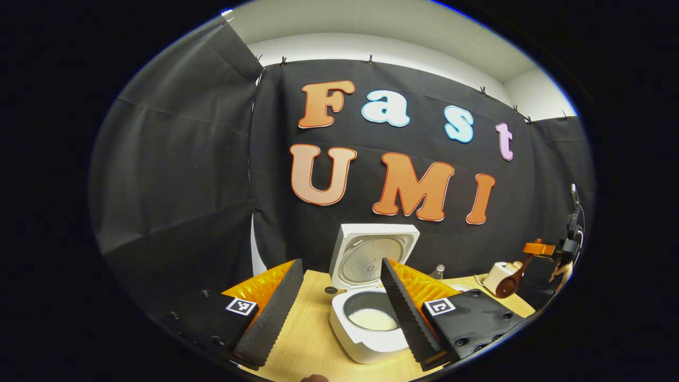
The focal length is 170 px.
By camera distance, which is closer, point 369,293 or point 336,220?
point 369,293

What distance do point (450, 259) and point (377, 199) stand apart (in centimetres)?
57.2

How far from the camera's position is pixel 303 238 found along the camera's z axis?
84.6 cm

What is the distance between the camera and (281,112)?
782mm

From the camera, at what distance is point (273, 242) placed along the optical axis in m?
0.880

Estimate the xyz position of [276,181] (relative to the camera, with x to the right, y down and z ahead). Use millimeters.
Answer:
(-321, -61, 837)

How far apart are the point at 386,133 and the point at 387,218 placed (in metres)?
0.440

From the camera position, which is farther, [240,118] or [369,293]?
[240,118]

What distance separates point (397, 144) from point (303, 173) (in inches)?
18.14

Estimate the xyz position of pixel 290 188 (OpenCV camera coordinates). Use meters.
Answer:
(-0.242, -0.019, 0.828)

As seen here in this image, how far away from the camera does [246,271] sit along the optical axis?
0.774 metres

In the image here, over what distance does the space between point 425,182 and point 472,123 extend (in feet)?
1.665

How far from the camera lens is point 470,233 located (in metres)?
0.677

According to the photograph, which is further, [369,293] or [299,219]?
[299,219]

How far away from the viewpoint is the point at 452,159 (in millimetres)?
666

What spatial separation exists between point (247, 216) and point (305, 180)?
1.254 feet

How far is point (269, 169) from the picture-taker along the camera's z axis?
0.819m

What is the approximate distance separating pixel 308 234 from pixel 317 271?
231 mm

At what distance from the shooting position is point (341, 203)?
77.1cm

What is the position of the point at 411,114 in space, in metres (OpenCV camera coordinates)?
(0.350, -0.421, 0.678)

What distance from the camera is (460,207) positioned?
679 mm
